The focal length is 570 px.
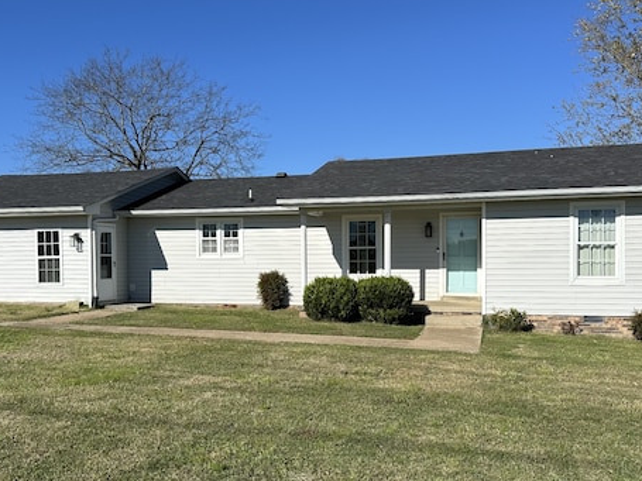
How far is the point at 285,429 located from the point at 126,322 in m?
8.72

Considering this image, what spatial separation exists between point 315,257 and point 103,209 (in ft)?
20.0

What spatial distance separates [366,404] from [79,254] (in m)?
12.2

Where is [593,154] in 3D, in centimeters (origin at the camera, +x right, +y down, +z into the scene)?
(674, -212, 1434)

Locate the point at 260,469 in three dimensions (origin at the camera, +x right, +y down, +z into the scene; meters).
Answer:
(-0.43, 1.63, 4.03)

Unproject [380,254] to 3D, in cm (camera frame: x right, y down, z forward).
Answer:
(154, 37, 1492)

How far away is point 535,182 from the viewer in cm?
1239

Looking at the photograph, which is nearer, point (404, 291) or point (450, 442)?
point (450, 442)

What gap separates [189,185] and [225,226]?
3.85 metres

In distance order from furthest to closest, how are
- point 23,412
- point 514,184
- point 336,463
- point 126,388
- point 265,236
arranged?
1. point 265,236
2. point 514,184
3. point 126,388
4. point 23,412
5. point 336,463

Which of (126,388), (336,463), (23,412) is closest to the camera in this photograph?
(336,463)

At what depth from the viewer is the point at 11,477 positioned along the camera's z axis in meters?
3.81

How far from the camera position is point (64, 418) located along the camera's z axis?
5187mm

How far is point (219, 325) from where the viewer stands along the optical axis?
40.0ft

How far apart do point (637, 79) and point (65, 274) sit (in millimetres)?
18742

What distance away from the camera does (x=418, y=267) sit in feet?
48.0

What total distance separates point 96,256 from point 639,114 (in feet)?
59.1

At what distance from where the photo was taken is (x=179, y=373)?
7.27 meters

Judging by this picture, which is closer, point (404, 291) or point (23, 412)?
point (23, 412)

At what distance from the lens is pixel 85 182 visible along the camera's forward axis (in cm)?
1875

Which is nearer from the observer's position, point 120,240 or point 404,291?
point 404,291

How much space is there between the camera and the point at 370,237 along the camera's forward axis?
15.1m

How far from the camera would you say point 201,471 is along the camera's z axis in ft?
13.0
